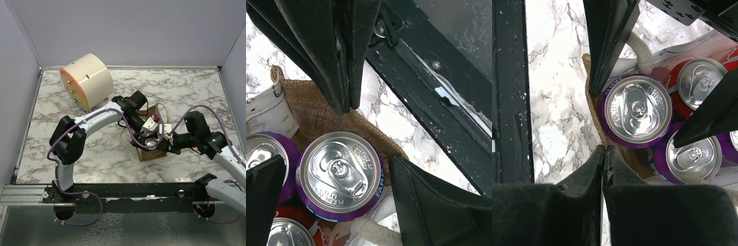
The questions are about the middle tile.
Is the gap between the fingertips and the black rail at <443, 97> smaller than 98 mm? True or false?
False
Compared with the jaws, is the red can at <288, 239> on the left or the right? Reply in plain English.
Pretty sure it's left.
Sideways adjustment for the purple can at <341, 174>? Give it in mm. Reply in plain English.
Something like 3 mm right.
